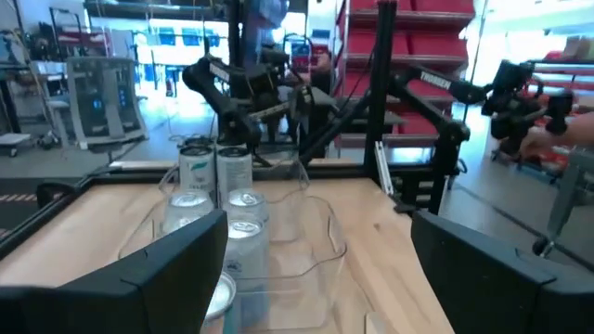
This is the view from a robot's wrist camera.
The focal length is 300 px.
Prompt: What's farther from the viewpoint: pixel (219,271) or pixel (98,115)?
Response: Pixel (98,115)

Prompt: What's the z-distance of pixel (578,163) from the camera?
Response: 174 cm

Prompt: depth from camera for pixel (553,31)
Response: 320 cm

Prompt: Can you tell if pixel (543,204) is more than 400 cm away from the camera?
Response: No

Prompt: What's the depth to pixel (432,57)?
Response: 310 cm

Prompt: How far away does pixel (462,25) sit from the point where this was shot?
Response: 303 cm

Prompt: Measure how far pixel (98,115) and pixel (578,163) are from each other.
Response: 375 cm

